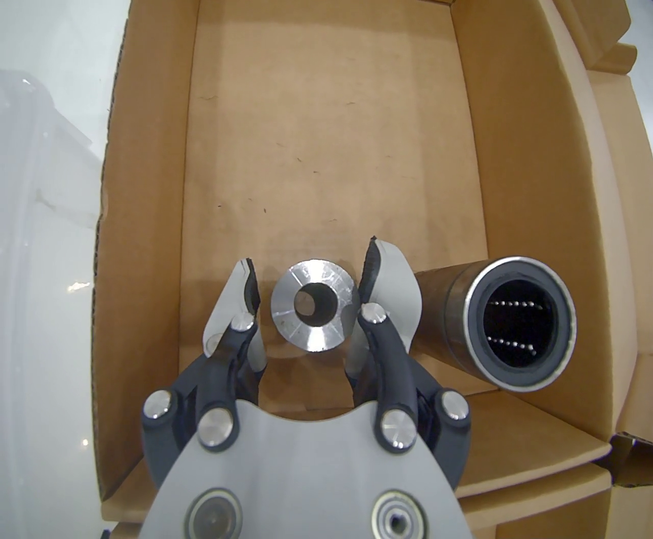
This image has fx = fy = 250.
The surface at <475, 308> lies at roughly 0.088 m from the camera.
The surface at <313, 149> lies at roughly 0.163 m from the camera.
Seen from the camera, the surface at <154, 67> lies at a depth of 0.115 m.
